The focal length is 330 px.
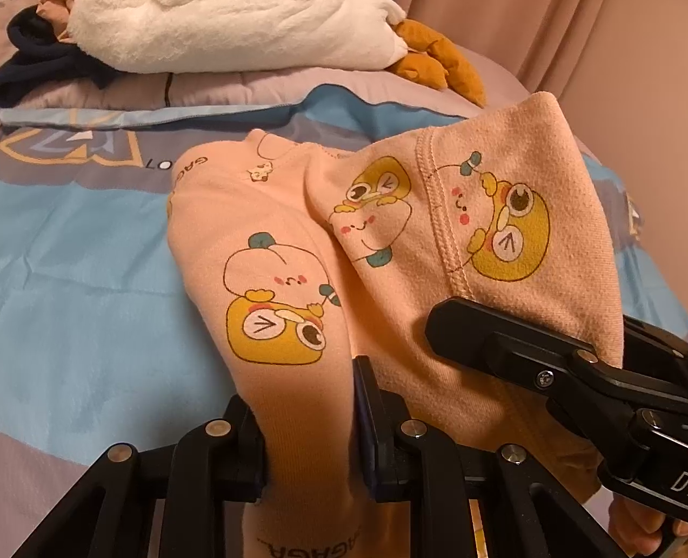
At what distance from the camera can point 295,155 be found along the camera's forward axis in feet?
0.470

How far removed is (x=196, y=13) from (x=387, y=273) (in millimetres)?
363

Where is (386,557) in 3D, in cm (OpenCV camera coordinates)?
(1.6, 9.0, 8.0)

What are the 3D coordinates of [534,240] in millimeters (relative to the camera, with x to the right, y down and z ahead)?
(59, -12, 90)

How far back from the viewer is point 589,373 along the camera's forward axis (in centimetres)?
6.1

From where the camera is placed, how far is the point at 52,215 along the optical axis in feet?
0.696

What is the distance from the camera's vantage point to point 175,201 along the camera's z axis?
121 mm

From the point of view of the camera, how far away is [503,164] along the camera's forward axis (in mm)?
100

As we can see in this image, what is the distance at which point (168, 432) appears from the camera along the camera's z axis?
15.5cm

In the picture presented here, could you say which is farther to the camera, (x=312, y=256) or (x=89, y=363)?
(x=89, y=363)

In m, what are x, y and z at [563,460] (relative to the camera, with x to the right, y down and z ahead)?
(0.075, 0.060, 0.082)

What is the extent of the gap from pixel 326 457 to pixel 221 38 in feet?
1.315

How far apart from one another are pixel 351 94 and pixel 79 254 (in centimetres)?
34.3

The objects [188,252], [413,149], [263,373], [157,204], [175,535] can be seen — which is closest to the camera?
[175,535]

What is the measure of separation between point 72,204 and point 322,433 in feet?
1.002

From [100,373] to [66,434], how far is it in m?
0.047

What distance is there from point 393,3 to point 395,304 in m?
0.571

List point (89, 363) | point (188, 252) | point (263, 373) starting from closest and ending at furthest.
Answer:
point (263, 373)
point (188, 252)
point (89, 363)

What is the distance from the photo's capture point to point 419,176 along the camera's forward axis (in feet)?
0.402

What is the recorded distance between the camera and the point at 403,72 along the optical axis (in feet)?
1.687

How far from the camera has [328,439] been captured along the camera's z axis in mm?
79

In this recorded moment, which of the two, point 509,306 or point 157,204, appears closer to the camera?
point 509,306

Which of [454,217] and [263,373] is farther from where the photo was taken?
[454,217]
